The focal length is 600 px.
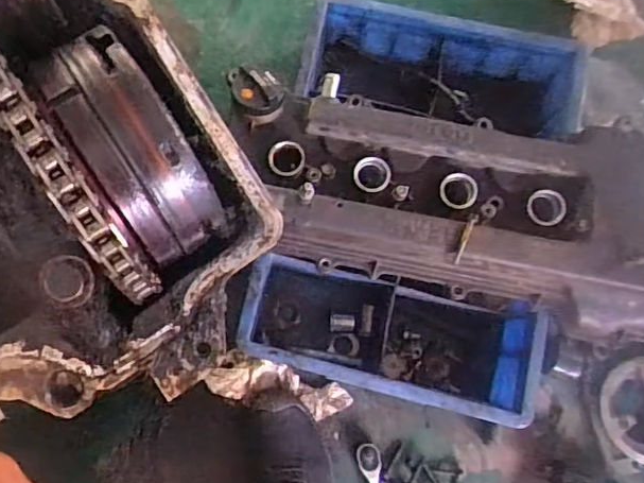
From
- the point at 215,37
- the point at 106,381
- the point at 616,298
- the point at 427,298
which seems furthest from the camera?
the point at 215,37

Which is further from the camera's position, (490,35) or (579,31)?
(579,31)

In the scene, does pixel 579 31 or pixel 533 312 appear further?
pixel 579 31

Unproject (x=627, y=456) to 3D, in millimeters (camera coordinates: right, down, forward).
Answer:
(338, 240, 702)

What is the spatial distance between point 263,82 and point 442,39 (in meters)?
0.248

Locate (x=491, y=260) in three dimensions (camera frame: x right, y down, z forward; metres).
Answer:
(0.158, 0.018, 0.580)

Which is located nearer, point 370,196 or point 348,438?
point 370,196

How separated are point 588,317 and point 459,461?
0.768 ft

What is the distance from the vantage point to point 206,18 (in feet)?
2.570

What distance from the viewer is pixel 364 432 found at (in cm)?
71.0

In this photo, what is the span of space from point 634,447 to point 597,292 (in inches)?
10.14

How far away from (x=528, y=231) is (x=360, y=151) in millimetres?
175

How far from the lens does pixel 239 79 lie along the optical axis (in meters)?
0.591

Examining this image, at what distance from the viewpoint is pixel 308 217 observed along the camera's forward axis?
0.592m

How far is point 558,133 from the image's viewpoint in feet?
2.160

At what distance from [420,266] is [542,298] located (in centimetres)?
12.4

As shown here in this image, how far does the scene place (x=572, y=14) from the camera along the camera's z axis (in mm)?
795

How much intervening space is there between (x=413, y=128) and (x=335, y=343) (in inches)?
10.47

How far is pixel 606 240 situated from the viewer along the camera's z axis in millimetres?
590

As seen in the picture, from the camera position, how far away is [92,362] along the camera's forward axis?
215mm

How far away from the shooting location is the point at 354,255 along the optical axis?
0.618m

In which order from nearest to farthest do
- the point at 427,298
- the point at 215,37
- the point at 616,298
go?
the point at 616,298 → the point at 427,298 → the point at 215,37

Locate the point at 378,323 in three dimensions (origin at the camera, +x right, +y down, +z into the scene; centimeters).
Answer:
(6.3, 9.3, 69.0)
